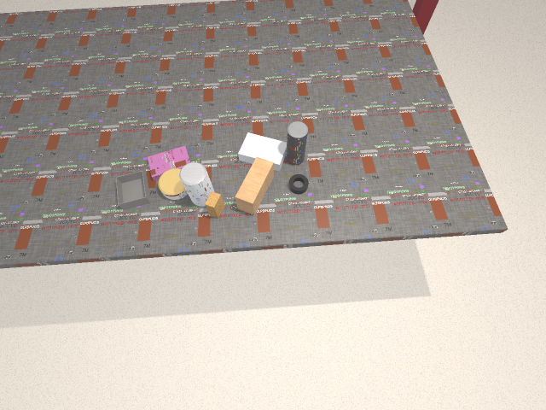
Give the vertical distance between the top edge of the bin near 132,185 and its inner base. 3 cm
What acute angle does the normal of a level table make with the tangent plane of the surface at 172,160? 90°
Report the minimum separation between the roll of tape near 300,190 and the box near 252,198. 5 cm
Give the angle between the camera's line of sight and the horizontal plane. 64°
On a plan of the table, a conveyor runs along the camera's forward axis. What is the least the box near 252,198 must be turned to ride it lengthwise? 24°
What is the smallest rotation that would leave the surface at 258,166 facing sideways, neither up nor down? 90°
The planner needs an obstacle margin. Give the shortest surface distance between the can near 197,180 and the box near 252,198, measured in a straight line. 7 cm
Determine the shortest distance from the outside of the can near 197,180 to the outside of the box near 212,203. 1 cm
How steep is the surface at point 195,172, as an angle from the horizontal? 0°
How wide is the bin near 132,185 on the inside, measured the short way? 7 cm
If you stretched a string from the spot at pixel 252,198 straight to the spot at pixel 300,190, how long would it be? 15 cm
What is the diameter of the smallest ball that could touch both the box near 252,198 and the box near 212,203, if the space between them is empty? 4 cm
